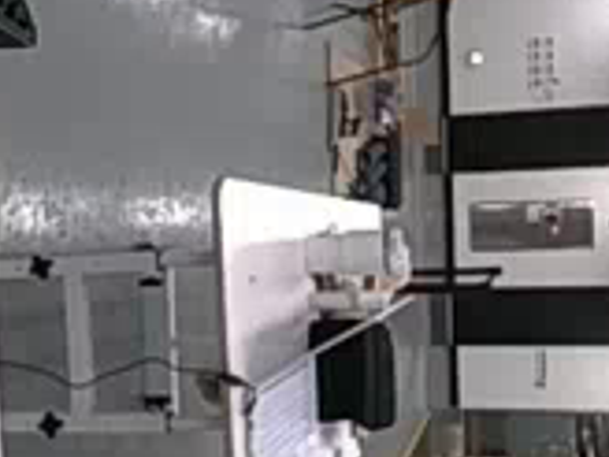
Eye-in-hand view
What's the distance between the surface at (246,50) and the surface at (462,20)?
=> Roughly 5.34 m
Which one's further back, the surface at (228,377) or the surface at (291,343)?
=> The surface at (291,343)
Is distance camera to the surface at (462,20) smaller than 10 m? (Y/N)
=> Y
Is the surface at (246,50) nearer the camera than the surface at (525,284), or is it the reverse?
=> The surface at (246,50)
